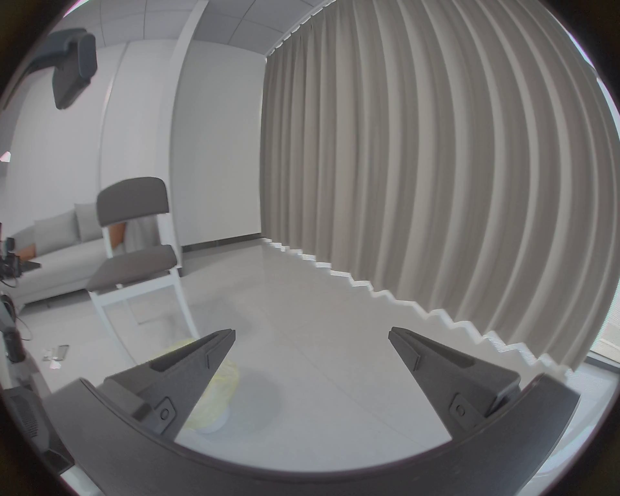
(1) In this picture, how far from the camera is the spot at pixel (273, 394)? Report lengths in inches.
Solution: 19.0 in.
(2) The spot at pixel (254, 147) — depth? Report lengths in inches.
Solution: 81.5 in.
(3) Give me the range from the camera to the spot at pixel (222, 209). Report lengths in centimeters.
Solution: 203.2 cm.
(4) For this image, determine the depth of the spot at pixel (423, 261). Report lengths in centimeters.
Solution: 89.2 cm.
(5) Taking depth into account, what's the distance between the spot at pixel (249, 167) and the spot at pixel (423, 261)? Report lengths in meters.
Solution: 2.289 m.
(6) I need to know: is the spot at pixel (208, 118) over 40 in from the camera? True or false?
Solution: True.
